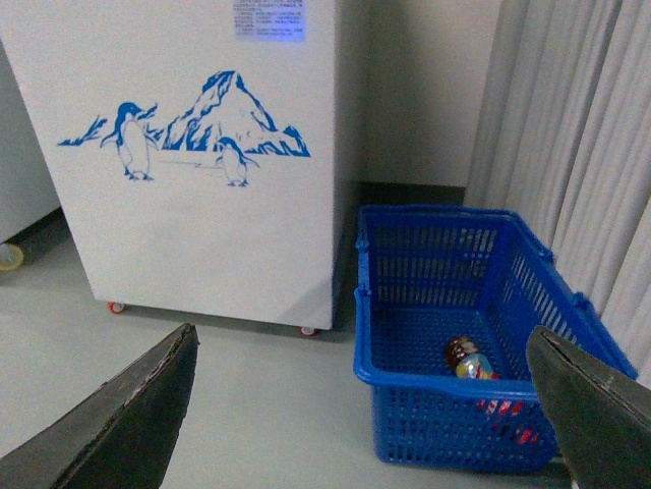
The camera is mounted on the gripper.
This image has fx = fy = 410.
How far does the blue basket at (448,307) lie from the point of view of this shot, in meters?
0.903
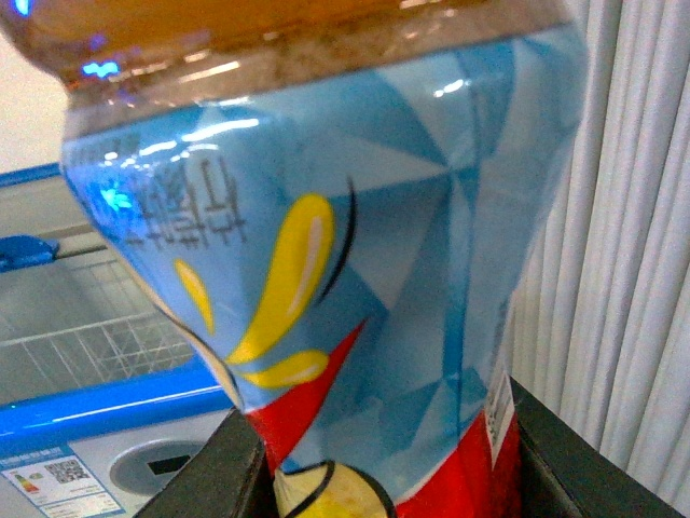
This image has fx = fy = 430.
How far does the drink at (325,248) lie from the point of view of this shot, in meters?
0.054
